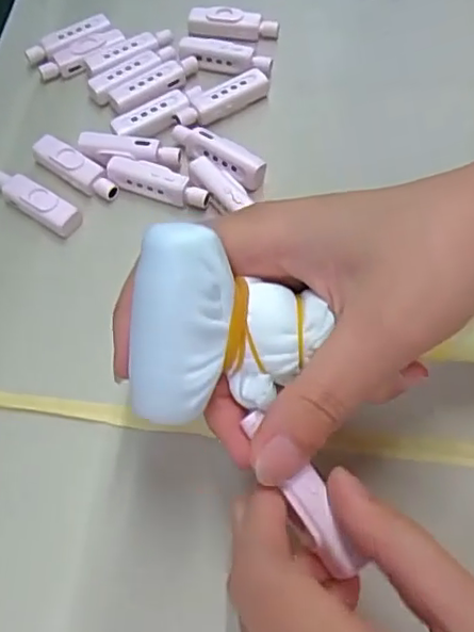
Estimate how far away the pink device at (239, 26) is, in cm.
40.8
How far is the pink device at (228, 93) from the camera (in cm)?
37.0
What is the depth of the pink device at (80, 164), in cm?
36.0
